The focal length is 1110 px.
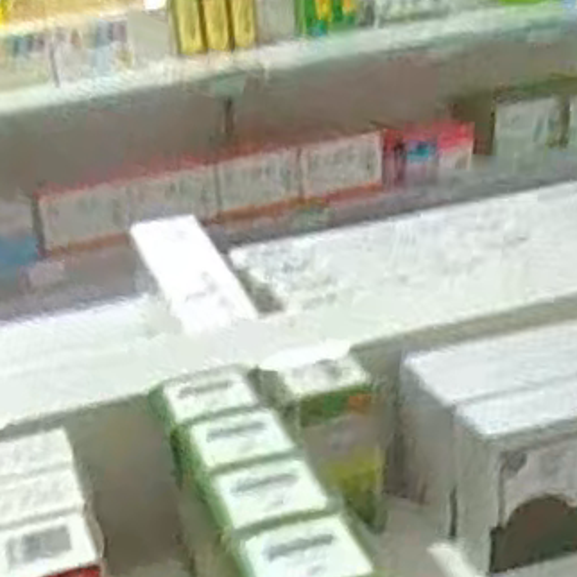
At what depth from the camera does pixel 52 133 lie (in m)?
1.867

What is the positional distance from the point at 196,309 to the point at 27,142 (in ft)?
3.812

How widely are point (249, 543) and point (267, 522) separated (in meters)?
0.019

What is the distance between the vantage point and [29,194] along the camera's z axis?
1.757 m

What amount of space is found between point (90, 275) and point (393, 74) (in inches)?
25.93

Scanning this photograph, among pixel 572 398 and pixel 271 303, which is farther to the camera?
pixel 271 303

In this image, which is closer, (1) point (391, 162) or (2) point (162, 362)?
(2) point (162, 362)

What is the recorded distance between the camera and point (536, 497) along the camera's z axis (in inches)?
21.30

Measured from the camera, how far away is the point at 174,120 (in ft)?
6.589

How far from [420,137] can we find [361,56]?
0.177m

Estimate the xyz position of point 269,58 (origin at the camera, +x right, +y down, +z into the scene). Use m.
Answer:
(-0.035, -0.404, 1.994)

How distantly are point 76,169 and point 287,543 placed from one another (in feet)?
5.083

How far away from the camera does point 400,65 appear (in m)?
2.015

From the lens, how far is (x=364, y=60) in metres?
2.013

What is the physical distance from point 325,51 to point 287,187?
30.3 cm

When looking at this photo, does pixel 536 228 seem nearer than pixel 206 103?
Yes

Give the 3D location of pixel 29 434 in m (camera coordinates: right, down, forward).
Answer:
(-0.134, 0.075, 0.562)

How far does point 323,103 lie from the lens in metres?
2.046

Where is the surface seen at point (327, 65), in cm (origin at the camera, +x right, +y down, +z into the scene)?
(6.7, -39.6, 202.3)

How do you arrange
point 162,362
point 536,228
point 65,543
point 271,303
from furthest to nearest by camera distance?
point 536,228
point 271,303
point 162,362
point 65,543

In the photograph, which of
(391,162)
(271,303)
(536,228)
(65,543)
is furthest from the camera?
(391,162)

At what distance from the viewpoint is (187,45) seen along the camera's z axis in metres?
1.965

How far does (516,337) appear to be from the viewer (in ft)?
2.093
